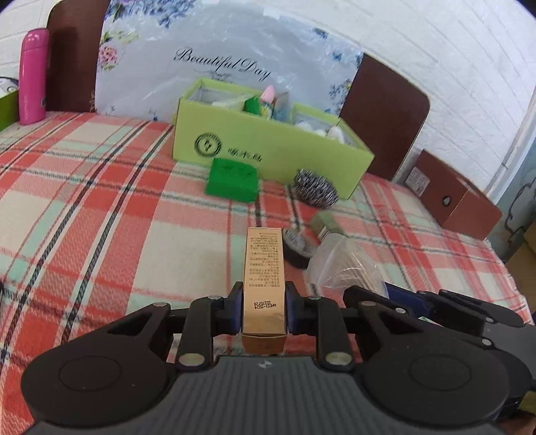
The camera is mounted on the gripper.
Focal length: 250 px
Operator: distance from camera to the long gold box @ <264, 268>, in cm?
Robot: about 14.0 cm
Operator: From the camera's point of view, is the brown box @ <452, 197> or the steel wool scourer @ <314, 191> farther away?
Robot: the brown box
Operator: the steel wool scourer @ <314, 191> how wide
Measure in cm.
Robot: about 4.3 cm
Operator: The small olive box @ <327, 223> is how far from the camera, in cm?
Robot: about 28.2 cm
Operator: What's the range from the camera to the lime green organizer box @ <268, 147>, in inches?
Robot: about 12.3 in
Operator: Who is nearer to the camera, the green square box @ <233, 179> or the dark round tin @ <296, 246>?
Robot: the dark round tin
